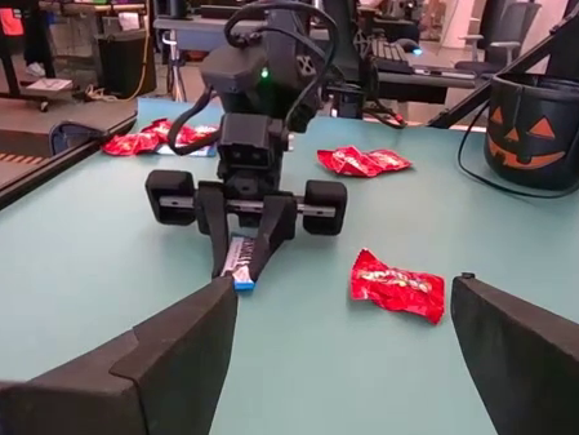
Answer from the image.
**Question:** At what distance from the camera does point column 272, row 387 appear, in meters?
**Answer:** 0.261 m.

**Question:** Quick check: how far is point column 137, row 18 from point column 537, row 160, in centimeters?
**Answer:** It's about 443.3 cm.

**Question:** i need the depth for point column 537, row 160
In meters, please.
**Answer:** The camera is 0.542 m from point column 537, row 160.

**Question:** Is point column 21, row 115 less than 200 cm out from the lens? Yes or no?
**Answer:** No

